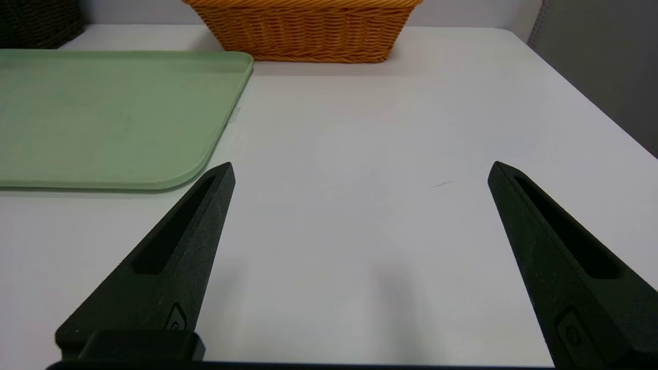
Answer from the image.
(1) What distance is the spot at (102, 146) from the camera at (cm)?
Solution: 30.4 centimeters
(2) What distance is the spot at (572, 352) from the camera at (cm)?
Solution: 7.3 centimeters
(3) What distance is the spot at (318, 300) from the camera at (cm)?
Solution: 19.8 centimeters
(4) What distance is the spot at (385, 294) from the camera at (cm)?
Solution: 20.1 centimeters
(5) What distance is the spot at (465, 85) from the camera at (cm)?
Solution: 40.4 centimeters
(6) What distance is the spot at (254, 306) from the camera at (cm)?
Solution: 19.5 centimeters
